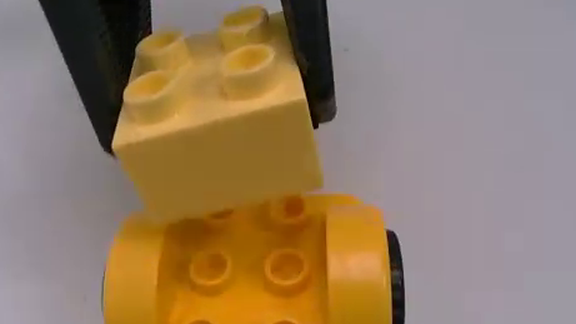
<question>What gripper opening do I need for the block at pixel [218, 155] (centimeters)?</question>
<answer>I'd estimate 3.2 cm.</answer>
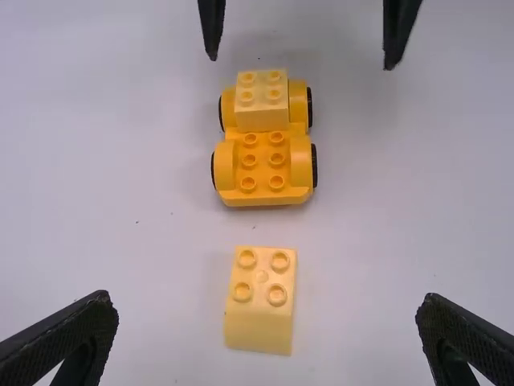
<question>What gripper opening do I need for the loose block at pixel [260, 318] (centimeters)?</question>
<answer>I'd estimate 3.1 cm.</answer>
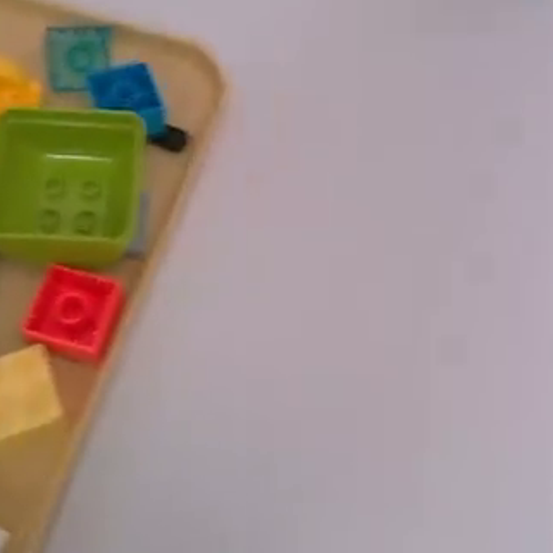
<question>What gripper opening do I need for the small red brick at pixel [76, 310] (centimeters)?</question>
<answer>I'd estimate 3.4 cm.</answer>
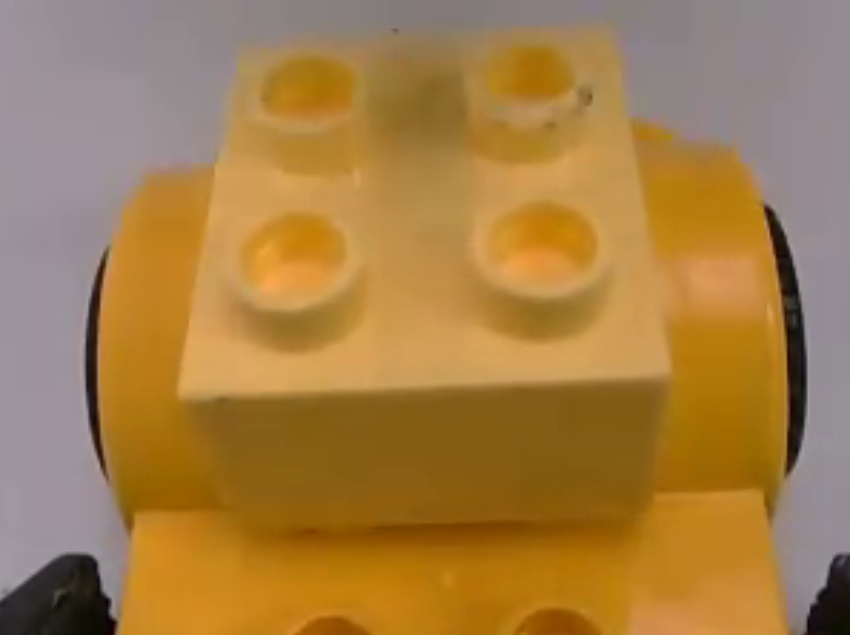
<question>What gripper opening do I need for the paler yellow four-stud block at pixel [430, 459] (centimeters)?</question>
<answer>I'd estimate 3.2 cm.</answer>
